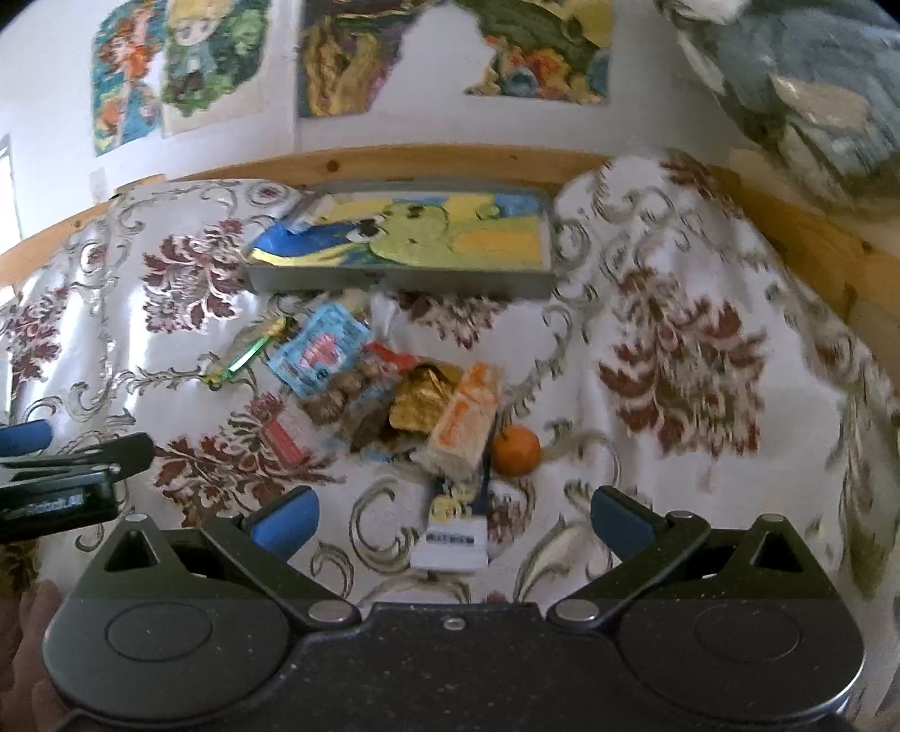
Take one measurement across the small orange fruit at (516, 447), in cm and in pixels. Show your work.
Physical span ~ 3.7 cm
Edge pixels: (516, 424), (516, 477)
Span in the image = 477 - 424 = 53 px
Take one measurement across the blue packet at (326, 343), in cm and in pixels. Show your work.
Physical span ~ 8.8 cm
Edge pixels: (287, 384), (352, 317)
Span in the image = sqrt((352 - 287)**2 + (384 - 317)**2) = 93 px
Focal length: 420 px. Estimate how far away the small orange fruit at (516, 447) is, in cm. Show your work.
Distance from the camera = focal length * physical span / span in the image = 420 * 3.7 / 53 = 29.3 cm
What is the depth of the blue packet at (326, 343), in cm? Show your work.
Distance from the camera = focal length * physical span / span in the image = 420 * 8.8 / 93 = 39.7 cm
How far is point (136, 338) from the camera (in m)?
0.360
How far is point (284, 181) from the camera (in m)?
0.595
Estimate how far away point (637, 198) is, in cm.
43.1
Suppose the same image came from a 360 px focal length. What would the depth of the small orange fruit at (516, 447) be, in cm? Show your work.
Distance from the camera = focal length * physical span / span in the image = 360 * 3.7 / 53 = 25.1 cm
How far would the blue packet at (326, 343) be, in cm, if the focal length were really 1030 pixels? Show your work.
Distance from the camera = focal length * physical span / span in the image = 1030 * 8.8 / 93 = 97.5 cm
